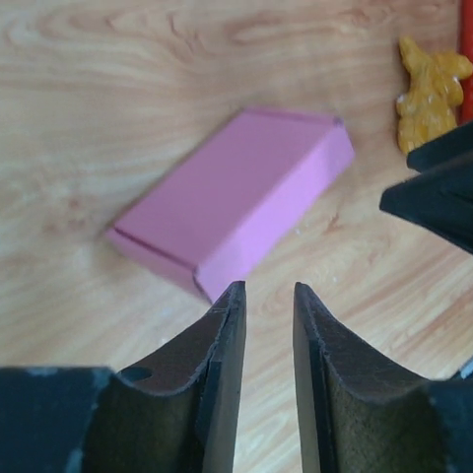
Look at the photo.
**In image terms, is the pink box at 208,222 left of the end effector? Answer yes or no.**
Yes.

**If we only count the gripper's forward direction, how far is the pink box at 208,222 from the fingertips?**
2.5 inches ahead.

